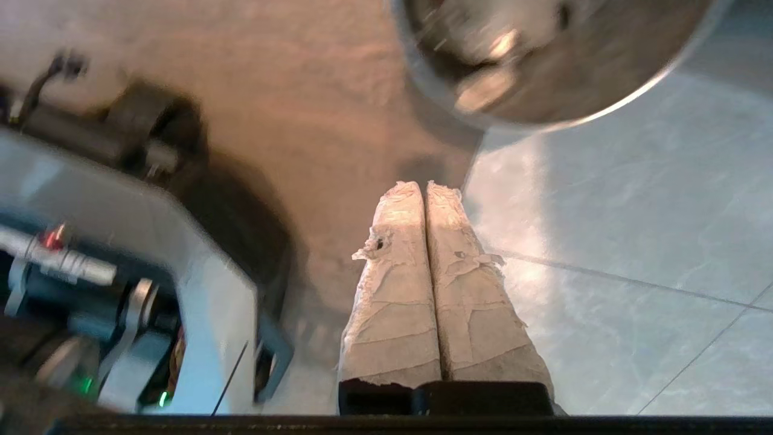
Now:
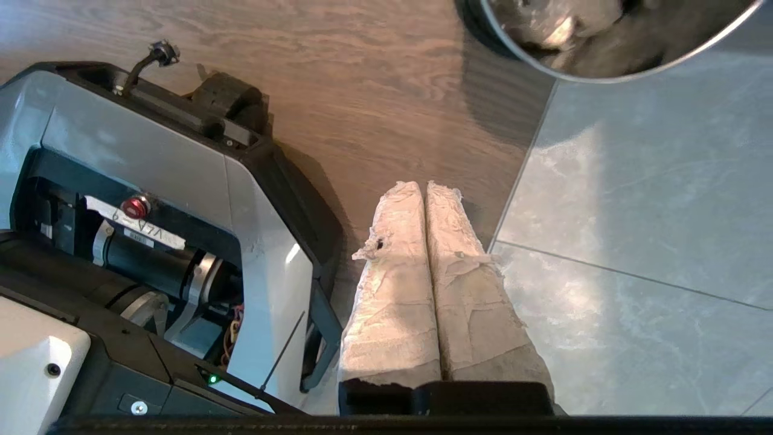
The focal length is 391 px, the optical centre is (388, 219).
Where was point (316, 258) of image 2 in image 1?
[258, 280]
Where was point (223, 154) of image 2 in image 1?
[145, 187]
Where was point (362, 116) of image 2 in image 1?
[303, 122]
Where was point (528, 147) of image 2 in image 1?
[474, 151]
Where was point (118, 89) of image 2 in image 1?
[14, 113]
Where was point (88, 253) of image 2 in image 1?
[4, 285]
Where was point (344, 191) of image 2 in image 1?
[290, 198]
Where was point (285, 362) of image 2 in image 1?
[237, 381]
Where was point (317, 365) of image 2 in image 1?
[270, 378]
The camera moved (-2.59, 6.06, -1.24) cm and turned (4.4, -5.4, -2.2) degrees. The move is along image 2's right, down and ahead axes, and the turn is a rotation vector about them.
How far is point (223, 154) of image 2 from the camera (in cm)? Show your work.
In image 1: (145, 187)
Lens distortion: small
Corrected for the turn = (145, 187) rotated by (-4.4, 5.4, 2.2) degrees = (195, 210)
Shift in y = 210 - 154 = 56 px
Pixels from centre = 210 - 219 = -9 px
Depth = (focal length * move down - pixels from centre * move ahead) / shift = (391 * 6.06 - (-9) * (-1.24)) / 56 = (2369.46 - 11.16) / 56 = 2358.3 / 56 = 42.1 cm
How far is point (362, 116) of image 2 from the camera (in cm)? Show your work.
In image 1: (303, 122)
Lens distortion: small
Corrected for the turn = (303, 122) rotated by (-4.4, 5.4, 2.2) degrees = (345, 152)
Shift in y = 152 - 116 = 36 px
Pixels from centre = 152 - 219 = -67 px
Depth = (focal length * move down - pixels from centre * move ahead) / shift = (391 * 6.06 - (-67) * (-1.24)) / 36 = (2369.46 - 83.08) / 36 = 2286.38 / 36 = 63.5 cm
